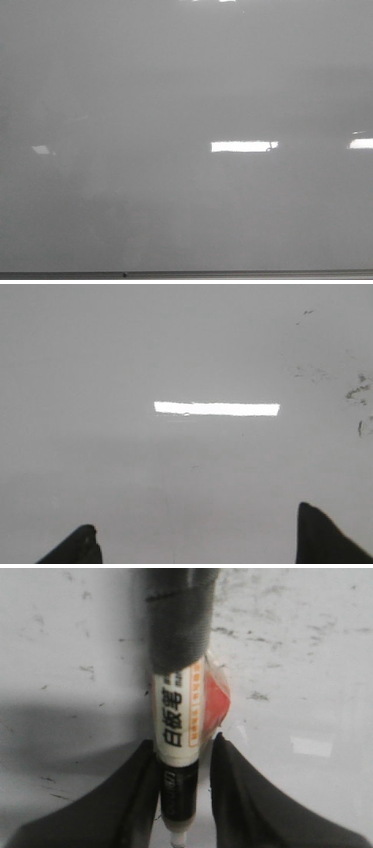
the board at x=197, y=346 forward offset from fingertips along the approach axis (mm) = 260
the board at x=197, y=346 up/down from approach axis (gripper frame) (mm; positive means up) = 34
